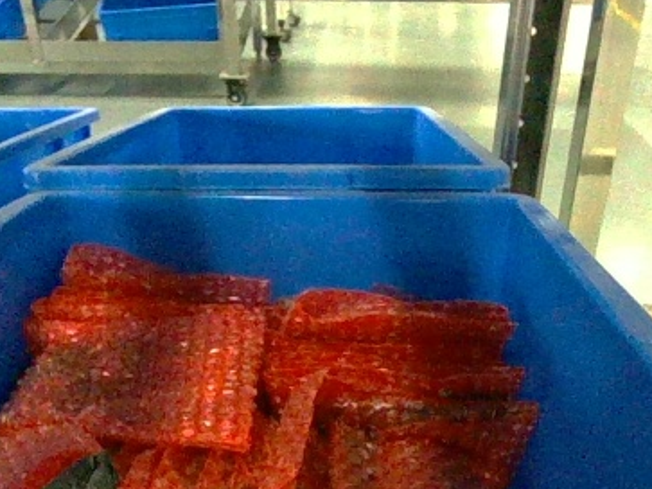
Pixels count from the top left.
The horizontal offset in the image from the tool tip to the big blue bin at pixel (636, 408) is 0.101 m to the right.
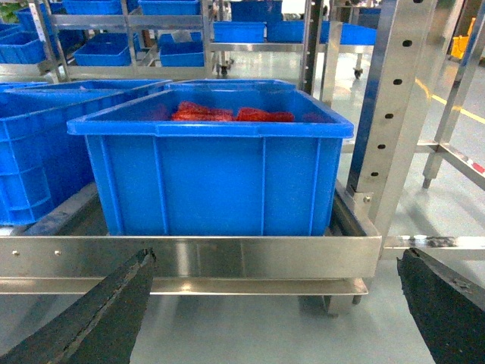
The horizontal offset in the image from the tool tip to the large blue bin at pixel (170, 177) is 0.113 m to the left.
